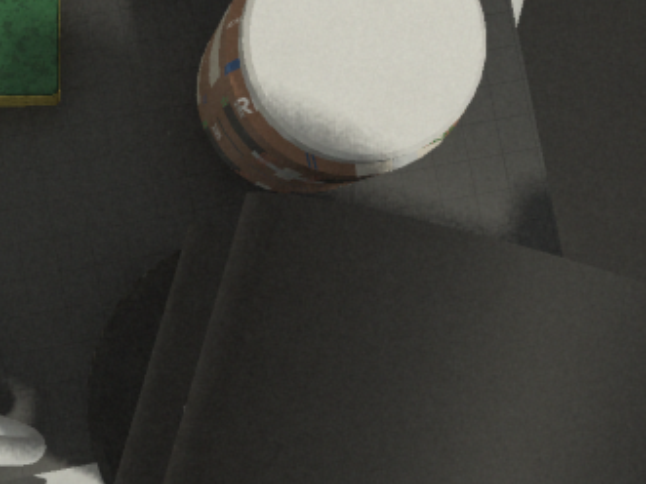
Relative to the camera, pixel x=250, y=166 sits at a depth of 19.5 in.
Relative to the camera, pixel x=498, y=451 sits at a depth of 9.4 in.
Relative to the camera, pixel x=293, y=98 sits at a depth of 16.2 in.
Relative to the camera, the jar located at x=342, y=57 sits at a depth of 16.3 in.
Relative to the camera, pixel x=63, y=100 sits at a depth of 20.7 in.
